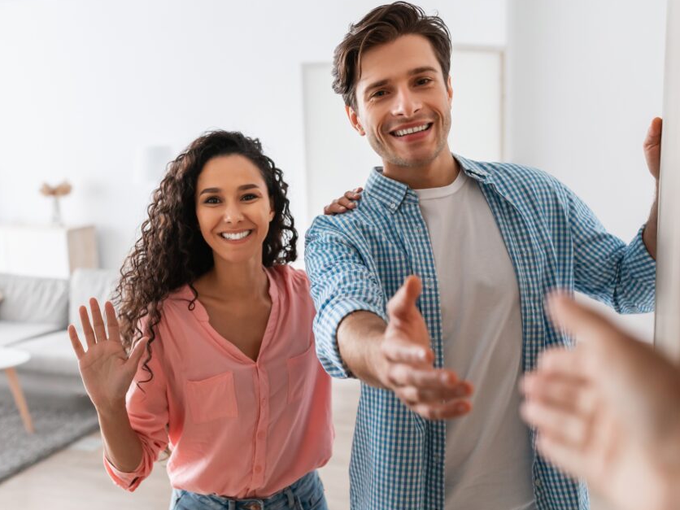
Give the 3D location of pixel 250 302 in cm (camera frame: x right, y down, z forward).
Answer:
(-17, 9, 137)

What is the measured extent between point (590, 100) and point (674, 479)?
3637mm

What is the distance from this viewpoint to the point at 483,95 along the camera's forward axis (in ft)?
14.3

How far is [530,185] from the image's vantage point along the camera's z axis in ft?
3.61

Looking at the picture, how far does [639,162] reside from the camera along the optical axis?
355 centimetres

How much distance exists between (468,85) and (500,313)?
11.5 ft

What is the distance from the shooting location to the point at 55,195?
216 inches

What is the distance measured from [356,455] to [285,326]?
32cm

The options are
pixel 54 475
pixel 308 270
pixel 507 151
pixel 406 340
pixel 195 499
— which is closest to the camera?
pixel 406 340

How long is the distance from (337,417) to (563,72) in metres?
2.14

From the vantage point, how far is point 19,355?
3481 millimetres

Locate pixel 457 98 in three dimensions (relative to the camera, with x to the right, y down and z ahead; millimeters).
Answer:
(702, -939, 4329)

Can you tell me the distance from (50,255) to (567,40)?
3883 millimetres

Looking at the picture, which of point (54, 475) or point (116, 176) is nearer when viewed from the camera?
point (54, 475)

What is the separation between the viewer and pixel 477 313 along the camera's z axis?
3.44ft

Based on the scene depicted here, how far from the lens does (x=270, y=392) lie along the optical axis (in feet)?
4.34

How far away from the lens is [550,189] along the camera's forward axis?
1112 mm

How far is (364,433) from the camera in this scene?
43.0 inches

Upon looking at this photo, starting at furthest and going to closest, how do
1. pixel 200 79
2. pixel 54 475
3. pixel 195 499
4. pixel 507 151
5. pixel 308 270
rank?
pixel 200 79 > pixel 507 151 > pixel 54 475 > pixel 195 499 > pixel 308 270

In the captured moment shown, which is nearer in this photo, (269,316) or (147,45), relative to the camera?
(269,316)

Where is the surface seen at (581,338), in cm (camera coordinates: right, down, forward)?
(12, 4, 37)

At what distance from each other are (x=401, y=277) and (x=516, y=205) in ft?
0.67

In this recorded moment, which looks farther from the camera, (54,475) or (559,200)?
(54,475)
